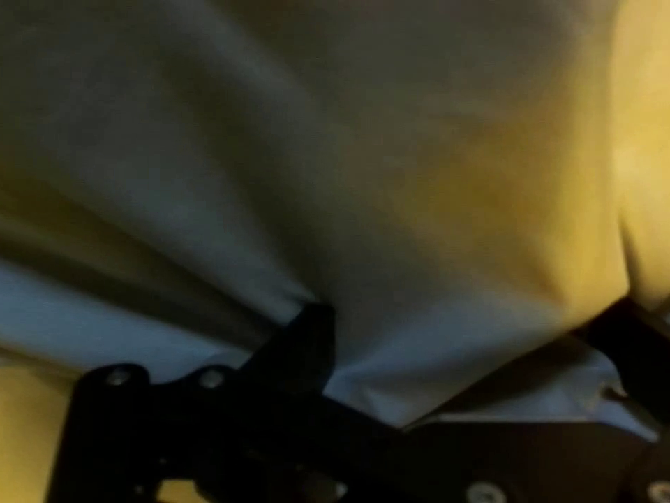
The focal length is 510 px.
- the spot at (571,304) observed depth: 13.1 centimetres
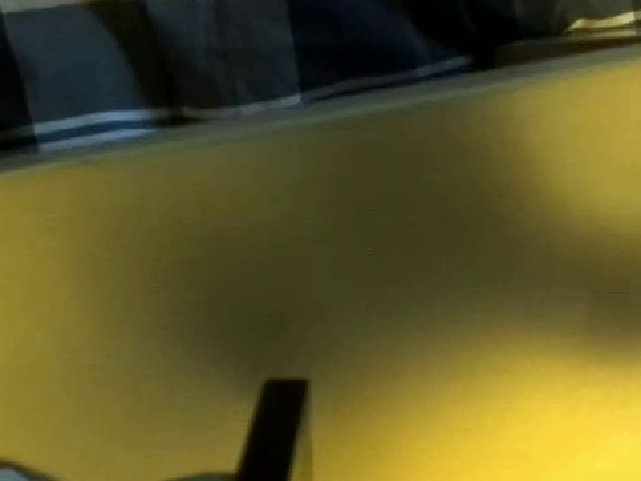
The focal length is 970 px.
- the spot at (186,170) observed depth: 17.0 centimetres
